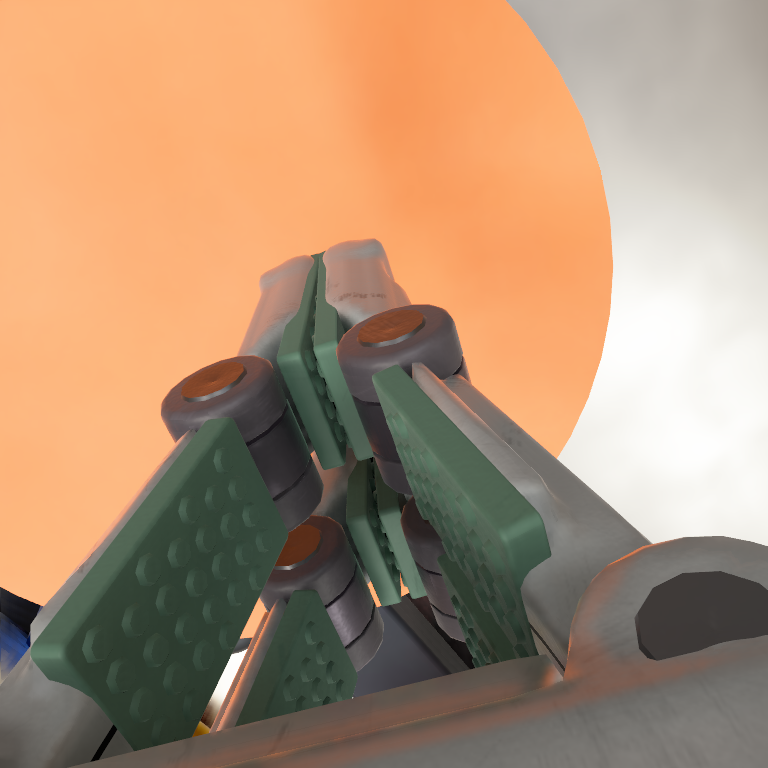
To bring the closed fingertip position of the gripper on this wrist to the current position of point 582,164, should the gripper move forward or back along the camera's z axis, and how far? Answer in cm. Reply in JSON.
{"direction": "forward", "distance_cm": 6.5}

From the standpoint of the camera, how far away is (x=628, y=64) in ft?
1.000

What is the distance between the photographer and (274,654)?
0.087m

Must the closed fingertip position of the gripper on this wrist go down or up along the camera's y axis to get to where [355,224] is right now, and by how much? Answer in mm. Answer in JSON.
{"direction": "up", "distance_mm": 48}

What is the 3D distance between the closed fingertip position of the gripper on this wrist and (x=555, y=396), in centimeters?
11.6

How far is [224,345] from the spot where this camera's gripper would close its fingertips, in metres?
0.084

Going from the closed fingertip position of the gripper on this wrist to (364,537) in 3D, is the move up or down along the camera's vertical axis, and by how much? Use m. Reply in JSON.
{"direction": "down", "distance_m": 0.022}

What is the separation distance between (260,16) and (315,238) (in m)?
0.056

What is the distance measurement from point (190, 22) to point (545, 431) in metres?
0.162

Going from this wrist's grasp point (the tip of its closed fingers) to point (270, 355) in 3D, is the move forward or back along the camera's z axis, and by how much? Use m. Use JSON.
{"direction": "back", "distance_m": 0.031}

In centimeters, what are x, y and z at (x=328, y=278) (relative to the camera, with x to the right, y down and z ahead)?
(-0.9, -1.8, 11.4)

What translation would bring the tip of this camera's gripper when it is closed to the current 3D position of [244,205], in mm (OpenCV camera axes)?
(-34, -51, 54)

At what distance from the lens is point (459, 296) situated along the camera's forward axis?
0.673 ft

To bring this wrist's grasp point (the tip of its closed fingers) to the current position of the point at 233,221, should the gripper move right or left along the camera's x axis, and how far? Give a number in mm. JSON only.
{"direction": "left", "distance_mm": 37}

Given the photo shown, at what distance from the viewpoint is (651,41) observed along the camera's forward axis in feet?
0.992

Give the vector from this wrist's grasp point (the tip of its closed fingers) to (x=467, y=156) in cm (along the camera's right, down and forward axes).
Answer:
(2.8, -6.6, 5.8)

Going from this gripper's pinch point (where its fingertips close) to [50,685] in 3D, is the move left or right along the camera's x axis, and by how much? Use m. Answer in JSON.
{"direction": "left", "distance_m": 0.023}

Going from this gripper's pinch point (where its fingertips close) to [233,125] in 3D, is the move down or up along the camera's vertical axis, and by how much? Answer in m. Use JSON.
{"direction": "up", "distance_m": 0.070}

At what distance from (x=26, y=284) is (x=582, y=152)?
0.160 m

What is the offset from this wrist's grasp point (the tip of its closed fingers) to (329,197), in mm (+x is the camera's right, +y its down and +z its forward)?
(-11, -54, 57)
